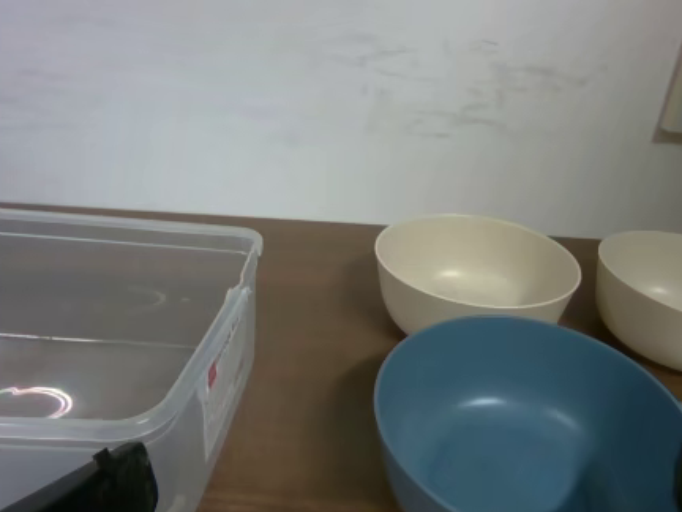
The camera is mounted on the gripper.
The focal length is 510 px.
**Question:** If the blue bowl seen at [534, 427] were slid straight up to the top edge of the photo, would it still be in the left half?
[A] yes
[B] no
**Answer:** B

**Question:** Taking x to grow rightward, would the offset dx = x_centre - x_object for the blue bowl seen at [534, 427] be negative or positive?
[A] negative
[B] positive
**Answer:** A

